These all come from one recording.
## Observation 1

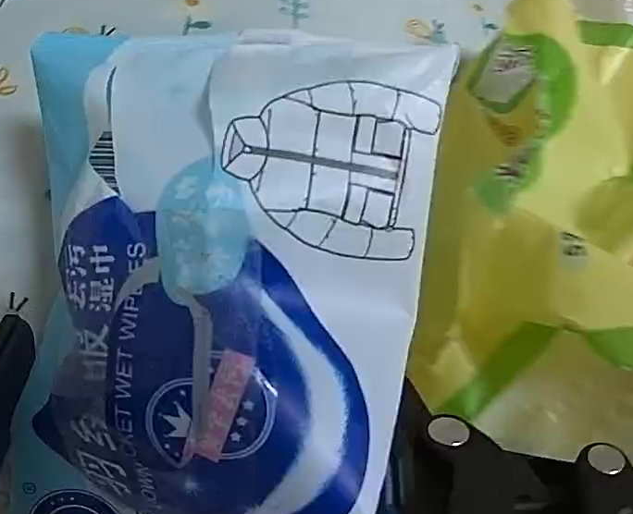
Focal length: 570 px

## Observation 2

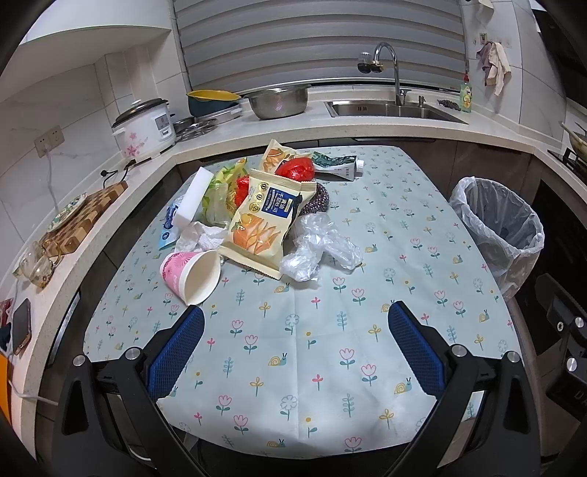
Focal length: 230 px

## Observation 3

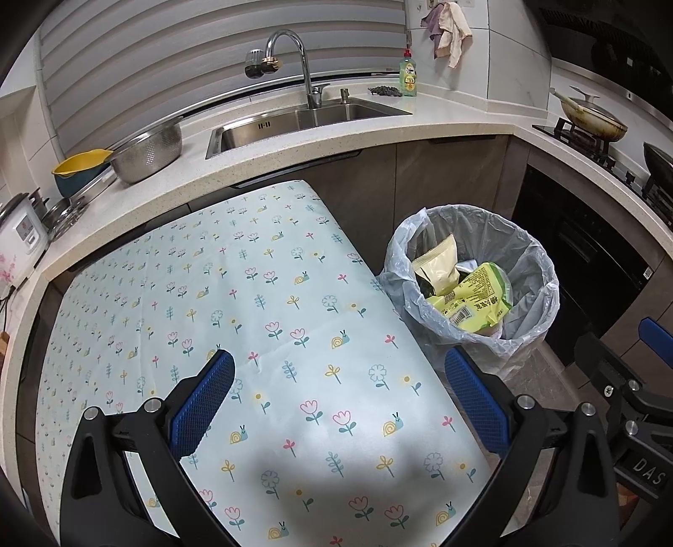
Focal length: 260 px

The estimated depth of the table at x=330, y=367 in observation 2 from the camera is 0.202 metres.
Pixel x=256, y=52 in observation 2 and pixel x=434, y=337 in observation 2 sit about 1.336 metres from each other.
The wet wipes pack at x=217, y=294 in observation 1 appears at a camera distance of 0.076 metres.
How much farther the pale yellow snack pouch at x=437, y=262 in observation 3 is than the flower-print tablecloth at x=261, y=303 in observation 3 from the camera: 0.057 metres.
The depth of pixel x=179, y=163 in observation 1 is 0.079 metres.
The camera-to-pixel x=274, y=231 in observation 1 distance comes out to 0.079 metres.
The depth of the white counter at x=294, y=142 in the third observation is 0.494 metres.
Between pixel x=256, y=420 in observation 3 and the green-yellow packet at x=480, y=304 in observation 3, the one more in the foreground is pixel x=256, y=420 in observation 3.
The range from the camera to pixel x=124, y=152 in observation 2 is 0.674 metres.
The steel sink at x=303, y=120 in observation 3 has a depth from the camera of 0.862 metres.
